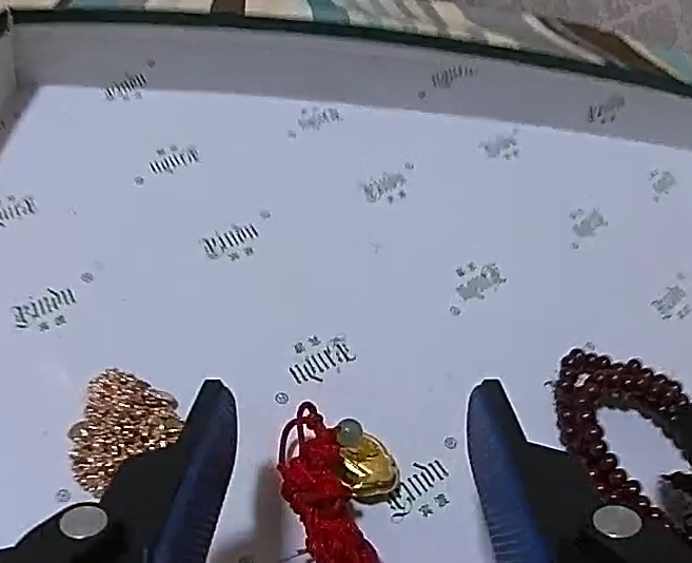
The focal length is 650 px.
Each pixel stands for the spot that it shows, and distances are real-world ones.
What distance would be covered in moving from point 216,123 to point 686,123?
0.21m

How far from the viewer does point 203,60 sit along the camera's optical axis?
0.23 meters

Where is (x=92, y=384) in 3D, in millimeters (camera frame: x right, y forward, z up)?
(-60, 146, -25)

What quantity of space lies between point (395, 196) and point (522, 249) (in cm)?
4.7

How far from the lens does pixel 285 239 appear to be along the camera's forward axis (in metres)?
0.20

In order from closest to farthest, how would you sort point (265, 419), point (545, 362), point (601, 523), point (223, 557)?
1. point (601, 523)
2. point (223, 557)
3. point (265, 419)
4. point (545, 362)

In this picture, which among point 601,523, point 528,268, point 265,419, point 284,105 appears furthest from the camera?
point 284,105

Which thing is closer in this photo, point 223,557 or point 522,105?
point 223,557

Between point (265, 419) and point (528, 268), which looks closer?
point (265, 419)

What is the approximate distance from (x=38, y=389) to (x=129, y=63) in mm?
136

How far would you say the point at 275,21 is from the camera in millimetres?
225

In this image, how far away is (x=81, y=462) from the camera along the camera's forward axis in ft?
0.45

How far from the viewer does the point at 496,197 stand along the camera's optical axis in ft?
0.75

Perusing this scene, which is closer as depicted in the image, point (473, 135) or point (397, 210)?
point (397, 210)

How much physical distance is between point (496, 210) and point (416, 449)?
0.330 feet

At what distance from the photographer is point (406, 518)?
0.478 feet

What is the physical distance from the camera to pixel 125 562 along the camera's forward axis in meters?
0.08

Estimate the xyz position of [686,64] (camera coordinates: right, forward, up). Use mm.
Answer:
(243, 400, 151)

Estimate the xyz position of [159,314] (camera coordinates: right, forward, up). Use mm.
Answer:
(-51, 172, -9)

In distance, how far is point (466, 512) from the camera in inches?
5.84

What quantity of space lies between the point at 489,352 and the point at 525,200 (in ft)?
0.24

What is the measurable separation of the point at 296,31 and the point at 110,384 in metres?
0.15

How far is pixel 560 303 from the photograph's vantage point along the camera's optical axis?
0.20 m
